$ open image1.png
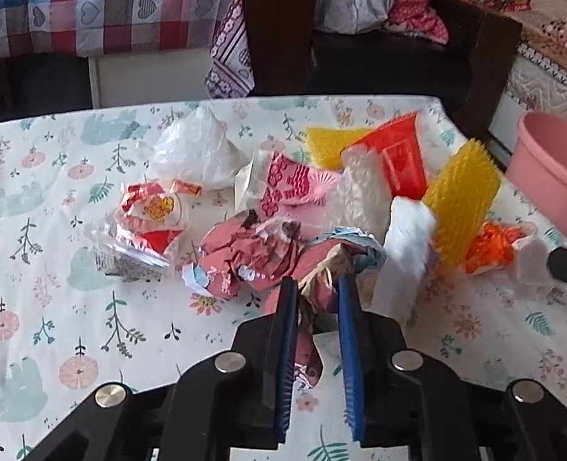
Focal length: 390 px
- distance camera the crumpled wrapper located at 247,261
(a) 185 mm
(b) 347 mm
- (a) 185 mm
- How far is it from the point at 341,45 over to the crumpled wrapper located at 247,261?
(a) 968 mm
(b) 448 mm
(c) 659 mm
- (a) 968 mm
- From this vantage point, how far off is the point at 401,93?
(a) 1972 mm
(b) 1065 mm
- (b) 1065 mm
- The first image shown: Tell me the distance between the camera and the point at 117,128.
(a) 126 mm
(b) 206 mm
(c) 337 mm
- (c) 337 mm
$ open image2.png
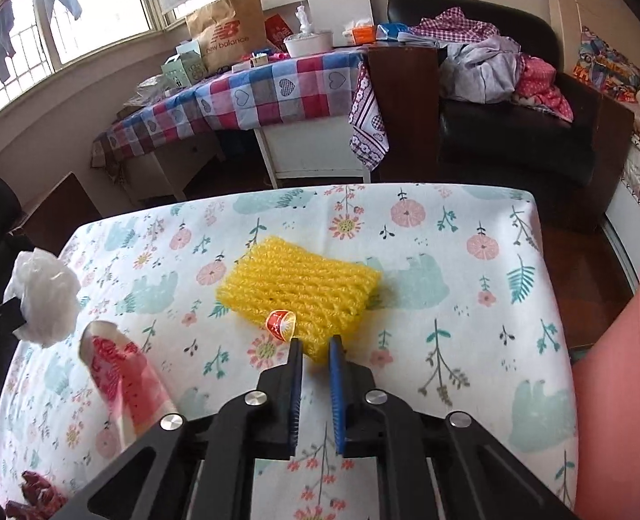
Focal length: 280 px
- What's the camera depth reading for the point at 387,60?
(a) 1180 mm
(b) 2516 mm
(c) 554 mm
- (c) 554 mm
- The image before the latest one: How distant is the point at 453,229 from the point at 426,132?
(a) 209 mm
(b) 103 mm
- (a) 209 mm
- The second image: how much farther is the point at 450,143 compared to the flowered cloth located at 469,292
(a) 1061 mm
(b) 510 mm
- (b) 510 mm
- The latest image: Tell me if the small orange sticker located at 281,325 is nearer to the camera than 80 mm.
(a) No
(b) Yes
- (a) No
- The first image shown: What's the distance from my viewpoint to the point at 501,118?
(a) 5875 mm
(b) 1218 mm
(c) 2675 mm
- (b) 1218 mm
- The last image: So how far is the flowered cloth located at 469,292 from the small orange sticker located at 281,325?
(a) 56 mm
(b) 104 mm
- (b) 104 mm
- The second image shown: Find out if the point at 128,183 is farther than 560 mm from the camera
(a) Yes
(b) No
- (a) Yes
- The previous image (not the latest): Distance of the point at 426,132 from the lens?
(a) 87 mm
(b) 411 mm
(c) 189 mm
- (b) 411 mm
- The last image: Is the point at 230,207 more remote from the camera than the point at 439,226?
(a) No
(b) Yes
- (b) Yes
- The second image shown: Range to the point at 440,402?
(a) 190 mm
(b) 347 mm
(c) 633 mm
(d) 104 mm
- (d) 104 mm
